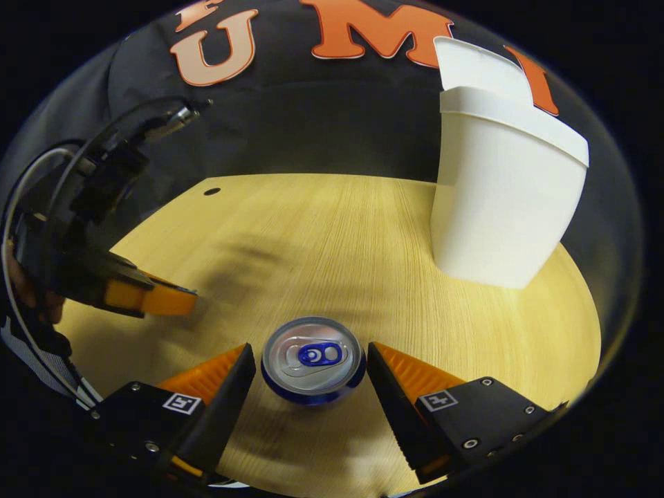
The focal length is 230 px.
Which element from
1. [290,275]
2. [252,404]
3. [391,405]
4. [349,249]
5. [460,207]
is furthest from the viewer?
[349,249]

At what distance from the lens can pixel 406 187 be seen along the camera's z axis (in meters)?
0.52

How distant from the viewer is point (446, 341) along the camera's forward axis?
0.21m

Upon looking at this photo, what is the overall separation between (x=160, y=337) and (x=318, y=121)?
582 mm

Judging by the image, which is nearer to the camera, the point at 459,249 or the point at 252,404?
the point at 252,404

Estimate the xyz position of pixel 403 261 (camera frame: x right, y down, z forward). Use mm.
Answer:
(109, 20, 322)

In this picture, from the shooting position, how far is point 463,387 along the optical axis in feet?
0.23

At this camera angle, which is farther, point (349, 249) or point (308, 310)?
point (349, 249)

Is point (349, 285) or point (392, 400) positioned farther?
point (349, 285)

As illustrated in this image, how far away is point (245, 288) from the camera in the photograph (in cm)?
28.4

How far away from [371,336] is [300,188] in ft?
1.42

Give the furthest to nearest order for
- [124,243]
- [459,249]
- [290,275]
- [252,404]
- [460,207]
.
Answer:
1. [124,243]
2. [290,275]
3. [459,249]
4. [460,207]
5. [252,404]

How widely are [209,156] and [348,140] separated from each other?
0.44 metres

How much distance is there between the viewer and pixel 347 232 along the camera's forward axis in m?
0.38

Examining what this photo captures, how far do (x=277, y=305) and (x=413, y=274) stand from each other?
19.5 cm

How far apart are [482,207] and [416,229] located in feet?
0.59

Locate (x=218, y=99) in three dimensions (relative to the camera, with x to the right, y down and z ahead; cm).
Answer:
(-28.1, -46.1, 39.5)

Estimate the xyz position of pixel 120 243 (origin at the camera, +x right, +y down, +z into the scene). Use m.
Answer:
(-0.587, -0.025, 0.400)

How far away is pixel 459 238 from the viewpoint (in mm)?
248

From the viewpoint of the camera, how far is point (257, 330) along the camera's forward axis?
0.23 meters

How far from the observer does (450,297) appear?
264 mm

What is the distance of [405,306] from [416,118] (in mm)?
451

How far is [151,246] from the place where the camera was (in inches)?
14.62
